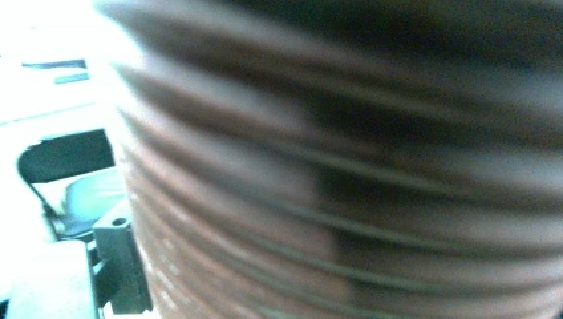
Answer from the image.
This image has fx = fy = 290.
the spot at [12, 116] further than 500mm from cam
yes
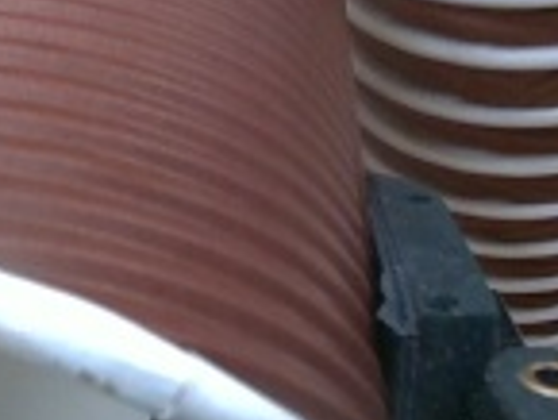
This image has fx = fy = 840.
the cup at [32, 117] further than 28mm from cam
yes
